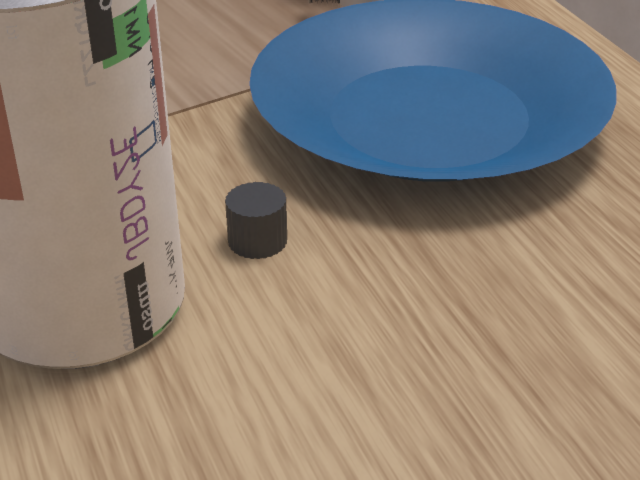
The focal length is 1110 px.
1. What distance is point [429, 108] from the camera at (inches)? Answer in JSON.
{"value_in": 17.4}
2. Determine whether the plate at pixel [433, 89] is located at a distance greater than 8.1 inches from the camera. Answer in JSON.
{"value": true}
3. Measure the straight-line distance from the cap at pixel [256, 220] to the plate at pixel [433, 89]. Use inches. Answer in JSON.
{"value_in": 5.0}
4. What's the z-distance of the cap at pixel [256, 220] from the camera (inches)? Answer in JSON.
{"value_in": 14.2}
